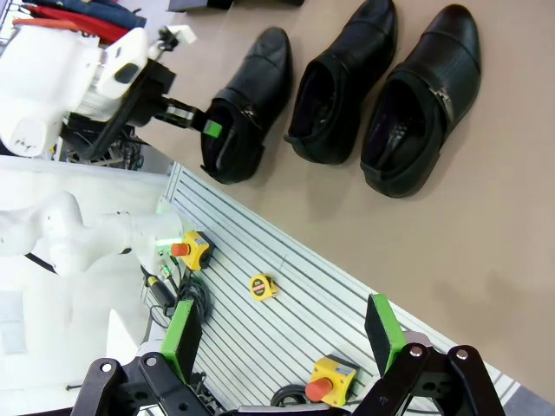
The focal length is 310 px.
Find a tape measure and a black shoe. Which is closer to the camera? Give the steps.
Tape measure: pixel (263, 288), depth ≈ 67.9 cm
Black shoe: pixel (430, 90), depth ≈ 27.8 cm
Depths: 27.8 < 67.9
Answer: black shoe
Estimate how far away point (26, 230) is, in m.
0.56
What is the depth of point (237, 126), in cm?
45.0
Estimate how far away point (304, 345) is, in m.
0.63
